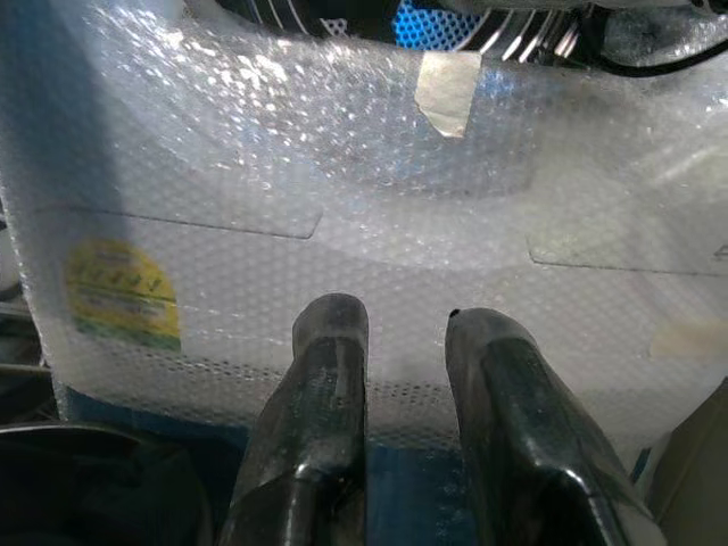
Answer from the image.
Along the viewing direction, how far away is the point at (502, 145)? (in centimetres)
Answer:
about 27.3 centimetres
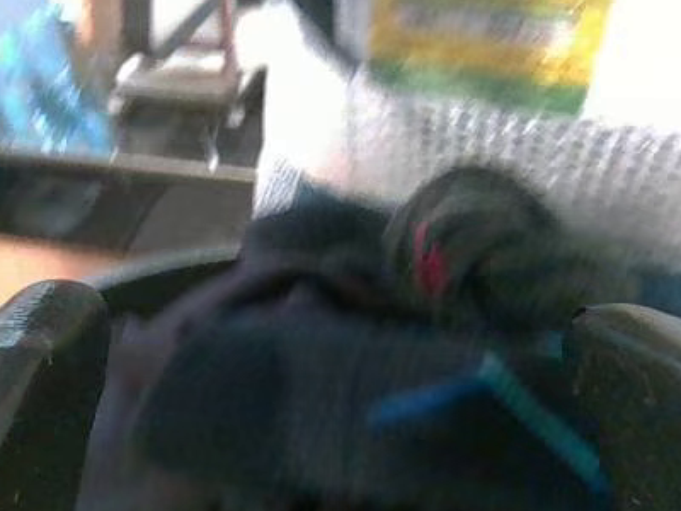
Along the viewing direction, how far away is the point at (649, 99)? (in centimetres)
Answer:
about 24.0 centimetres
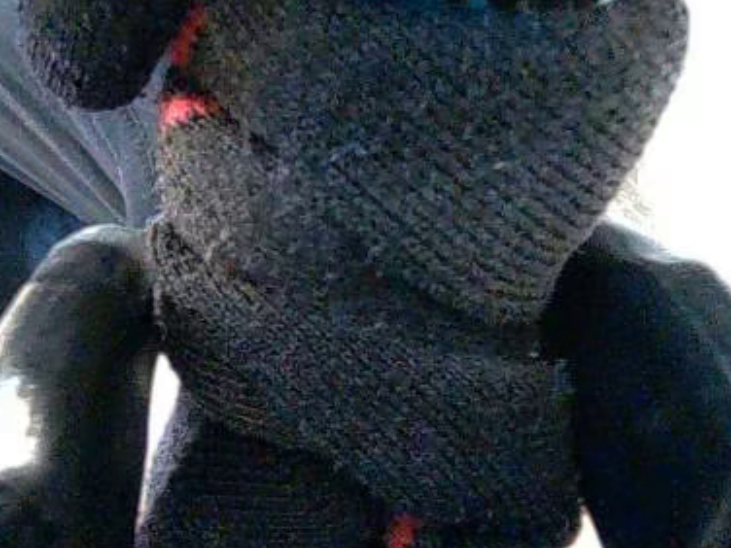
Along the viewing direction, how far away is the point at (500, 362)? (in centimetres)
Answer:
about 7.3 centimetres
